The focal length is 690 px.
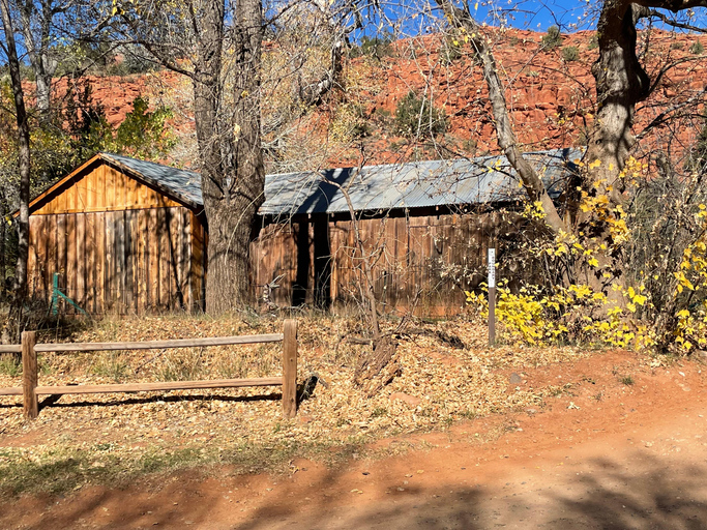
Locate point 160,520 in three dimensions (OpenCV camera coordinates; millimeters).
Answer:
(-1540, 2041, 5507)

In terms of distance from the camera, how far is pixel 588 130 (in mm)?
10487

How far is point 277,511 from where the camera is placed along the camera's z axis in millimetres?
5480

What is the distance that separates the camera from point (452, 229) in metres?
15.5

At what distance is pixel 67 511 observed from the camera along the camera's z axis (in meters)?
5.81

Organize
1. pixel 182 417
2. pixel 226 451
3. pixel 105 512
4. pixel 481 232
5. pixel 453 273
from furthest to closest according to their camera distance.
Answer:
pixel 481 232 > pixel 453 273 > pixel 182 417 > pixel 226 451 > pixel 105 512

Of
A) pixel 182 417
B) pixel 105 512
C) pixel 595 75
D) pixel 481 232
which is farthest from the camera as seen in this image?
pixel 481 232

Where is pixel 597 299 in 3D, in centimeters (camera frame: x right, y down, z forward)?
(344, 49, 970)

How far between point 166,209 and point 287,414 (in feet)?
32.5

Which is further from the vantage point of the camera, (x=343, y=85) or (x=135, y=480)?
(x=343, y=85)

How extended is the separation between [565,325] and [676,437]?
349 centimetres

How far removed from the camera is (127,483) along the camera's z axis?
6.26m

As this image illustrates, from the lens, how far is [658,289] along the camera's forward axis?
993 cm

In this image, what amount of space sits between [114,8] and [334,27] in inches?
128

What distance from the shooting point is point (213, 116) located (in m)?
12.7

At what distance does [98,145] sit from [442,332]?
61.0ft

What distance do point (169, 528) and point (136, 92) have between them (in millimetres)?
55674

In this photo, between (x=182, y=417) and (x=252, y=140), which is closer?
(x=182, y=417)

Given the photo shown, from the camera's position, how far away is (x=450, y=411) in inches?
309

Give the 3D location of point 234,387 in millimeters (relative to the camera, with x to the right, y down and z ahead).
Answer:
(-1453, 1498, 8405)

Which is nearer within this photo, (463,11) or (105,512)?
(105,512)

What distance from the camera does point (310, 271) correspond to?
1717 centimetres

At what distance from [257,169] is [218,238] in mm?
1486
